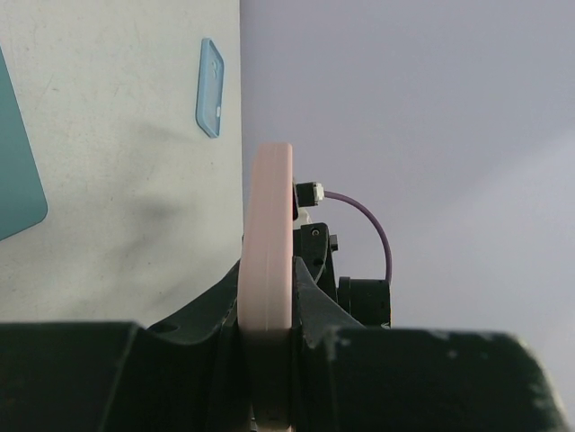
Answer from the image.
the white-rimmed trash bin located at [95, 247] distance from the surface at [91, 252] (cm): no white-rimmed trash bin visible
depth at the surface at [374, 262] (cm): 82.2
the surface at [31, 238]/the surface at [342, 19] farther from lens: surface at [342, 19]
case position in the image: [269, 216]
